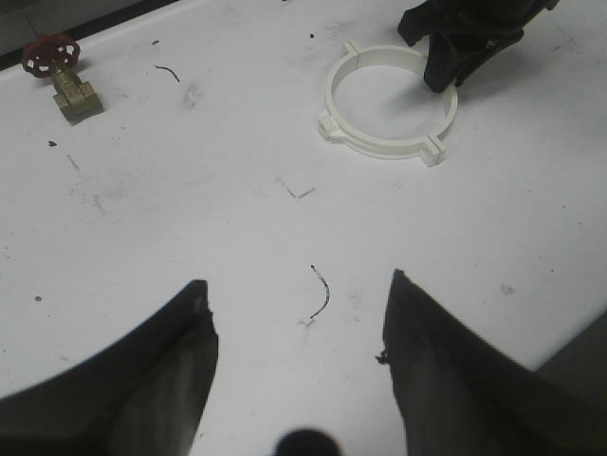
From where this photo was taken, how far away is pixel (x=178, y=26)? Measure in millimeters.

It's 492mm away.

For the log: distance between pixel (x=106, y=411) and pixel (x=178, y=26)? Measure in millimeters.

Somewhere around 491mm.

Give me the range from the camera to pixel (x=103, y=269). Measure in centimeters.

The camera is 35.9cm from pixel (x=103, y=269).

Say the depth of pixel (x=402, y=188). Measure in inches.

Roughly 15.6in from the viewpoint.

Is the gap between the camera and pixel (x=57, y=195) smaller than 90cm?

yes

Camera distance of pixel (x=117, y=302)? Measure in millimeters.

Estimated at 346mm.

